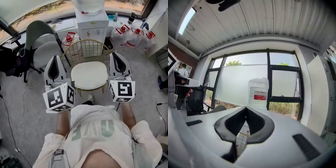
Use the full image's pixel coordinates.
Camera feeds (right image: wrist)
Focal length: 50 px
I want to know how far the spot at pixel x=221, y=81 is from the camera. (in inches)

Its depth is about 60.3 inches.

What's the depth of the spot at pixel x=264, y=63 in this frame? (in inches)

Its depth is about 53.5 inches.

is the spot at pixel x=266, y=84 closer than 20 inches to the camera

No.

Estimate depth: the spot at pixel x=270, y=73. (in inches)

It's roughly 46.4 inches from the lens.

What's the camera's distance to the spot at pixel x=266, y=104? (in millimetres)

Around 597 millimetres.

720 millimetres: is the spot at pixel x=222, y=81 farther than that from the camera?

Yes.

